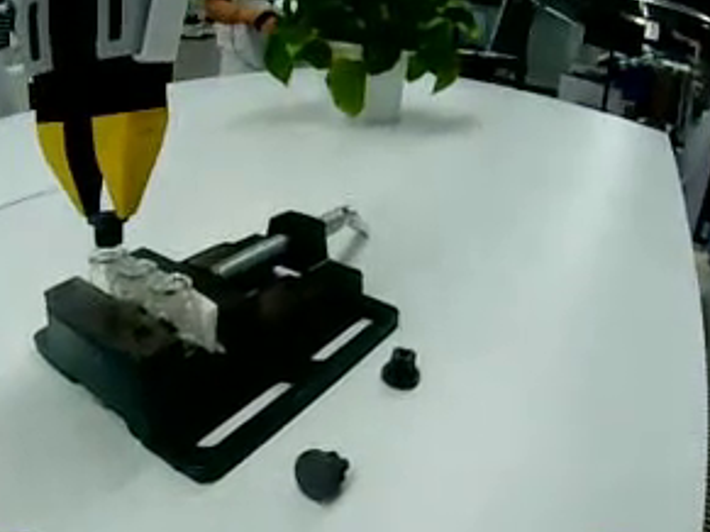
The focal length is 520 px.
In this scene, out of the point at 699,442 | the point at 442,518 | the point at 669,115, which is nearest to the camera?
the point at 442,518

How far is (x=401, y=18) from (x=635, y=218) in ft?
1.433

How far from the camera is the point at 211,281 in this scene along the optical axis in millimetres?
218

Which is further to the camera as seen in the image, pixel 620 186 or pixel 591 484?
pixel 620 186

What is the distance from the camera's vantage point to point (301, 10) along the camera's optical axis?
0.743 m

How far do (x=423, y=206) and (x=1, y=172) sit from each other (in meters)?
0.492

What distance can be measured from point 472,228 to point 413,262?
10.1cm

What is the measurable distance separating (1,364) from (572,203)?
0.549 m

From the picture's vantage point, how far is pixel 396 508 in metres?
0.171

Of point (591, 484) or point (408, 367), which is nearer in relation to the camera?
point (591, 484)

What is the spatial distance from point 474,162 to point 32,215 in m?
0.510

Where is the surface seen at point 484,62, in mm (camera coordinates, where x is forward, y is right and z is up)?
(1940, 532, 831)

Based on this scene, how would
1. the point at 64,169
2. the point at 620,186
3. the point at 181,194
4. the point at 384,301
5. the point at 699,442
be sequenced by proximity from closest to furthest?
the point at 64,169
the point at 699,442
the point at 384,301
the point at 181,194
the point at 620,186

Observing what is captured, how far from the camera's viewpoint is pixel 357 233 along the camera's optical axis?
1.292 ft

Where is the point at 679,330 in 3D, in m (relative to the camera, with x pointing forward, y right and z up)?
(0.314, 0.233, -0.038)

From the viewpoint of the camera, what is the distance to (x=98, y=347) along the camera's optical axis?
0.178 metres

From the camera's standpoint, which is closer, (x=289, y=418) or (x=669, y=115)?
(x=289, y=418)

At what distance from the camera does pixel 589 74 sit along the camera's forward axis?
4122mm

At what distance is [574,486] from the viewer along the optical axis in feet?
0.608

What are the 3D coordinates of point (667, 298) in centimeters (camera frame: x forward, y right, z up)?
(35.7, 25.0, -1.8)

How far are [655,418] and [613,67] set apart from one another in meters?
4.801

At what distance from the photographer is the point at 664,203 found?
63.5cm

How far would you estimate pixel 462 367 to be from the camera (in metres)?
0.253
